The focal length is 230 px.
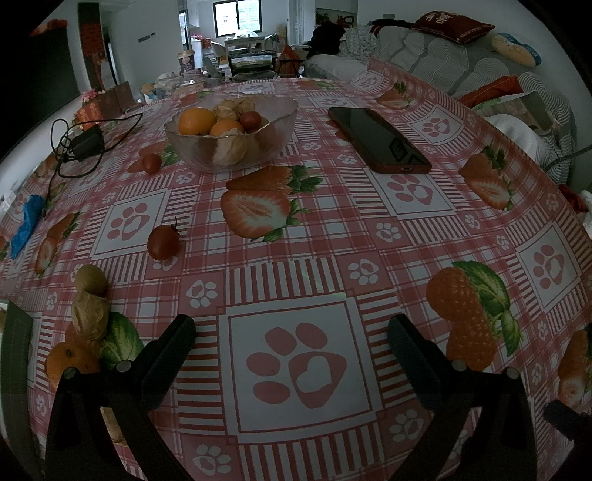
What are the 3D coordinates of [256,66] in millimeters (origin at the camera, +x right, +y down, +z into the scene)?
(-116, -631, 573)

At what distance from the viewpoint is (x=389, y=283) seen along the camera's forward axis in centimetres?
12.6

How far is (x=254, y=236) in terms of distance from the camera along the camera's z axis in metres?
0.15

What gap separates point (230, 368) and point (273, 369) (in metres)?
0.02

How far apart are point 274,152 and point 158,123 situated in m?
0.28

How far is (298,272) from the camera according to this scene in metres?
0.13

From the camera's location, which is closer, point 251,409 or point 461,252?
point 251,409

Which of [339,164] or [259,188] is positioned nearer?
[259,188]

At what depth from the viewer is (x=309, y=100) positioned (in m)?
0.32

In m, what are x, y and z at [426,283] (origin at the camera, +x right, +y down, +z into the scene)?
(0.086, 0.020, 0.125)

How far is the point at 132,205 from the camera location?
172 millimetres

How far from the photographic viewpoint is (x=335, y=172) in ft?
0.62

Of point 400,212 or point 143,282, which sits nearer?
point 143,282

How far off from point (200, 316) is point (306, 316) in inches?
2.25

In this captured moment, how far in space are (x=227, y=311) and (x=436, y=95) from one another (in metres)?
0.39

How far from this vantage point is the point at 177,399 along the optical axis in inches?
3.41

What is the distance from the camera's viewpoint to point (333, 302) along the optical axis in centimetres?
12.0

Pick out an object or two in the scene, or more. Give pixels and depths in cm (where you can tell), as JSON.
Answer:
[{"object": "charger", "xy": [86, 143]}, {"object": "glass bowl", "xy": [231, 139]}, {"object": "tablecloth", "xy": [407, 237], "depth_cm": 14.7}, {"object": "phone", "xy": [379, 139], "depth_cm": 21.6}, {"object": "tomato", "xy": [250, 119], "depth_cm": 18.5}]
